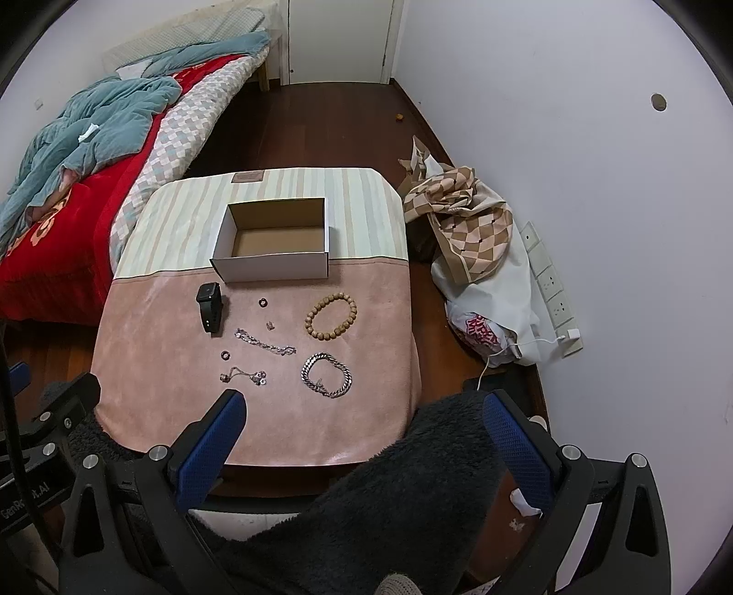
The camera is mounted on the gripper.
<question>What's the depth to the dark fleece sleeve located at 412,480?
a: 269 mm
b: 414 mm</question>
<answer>a</answer>
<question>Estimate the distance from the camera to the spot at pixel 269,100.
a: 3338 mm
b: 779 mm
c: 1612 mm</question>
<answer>c</answer>
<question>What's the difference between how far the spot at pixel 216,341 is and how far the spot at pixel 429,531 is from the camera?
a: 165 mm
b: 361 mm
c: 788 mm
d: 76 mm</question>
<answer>a</answer>
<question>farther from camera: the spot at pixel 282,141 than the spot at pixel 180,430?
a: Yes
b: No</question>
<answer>a</answer>
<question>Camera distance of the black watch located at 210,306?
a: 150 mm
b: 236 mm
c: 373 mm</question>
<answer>c</answer>
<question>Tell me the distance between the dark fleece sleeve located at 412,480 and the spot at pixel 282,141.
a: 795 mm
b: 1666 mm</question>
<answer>b</answer>
